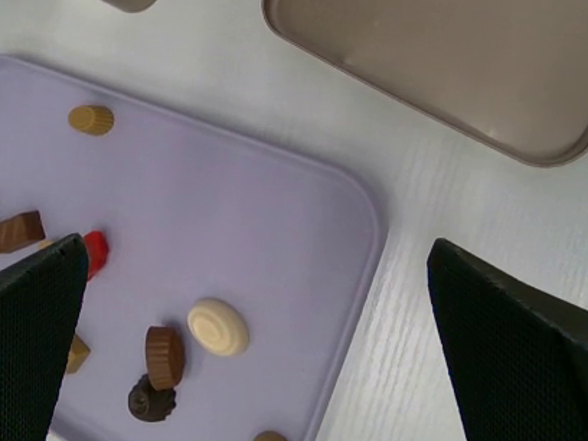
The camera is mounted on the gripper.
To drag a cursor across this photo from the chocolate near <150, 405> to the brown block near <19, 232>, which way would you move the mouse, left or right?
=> left
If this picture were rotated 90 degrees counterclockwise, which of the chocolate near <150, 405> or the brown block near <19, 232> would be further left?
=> the brown block
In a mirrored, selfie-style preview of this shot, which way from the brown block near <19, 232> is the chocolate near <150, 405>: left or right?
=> left
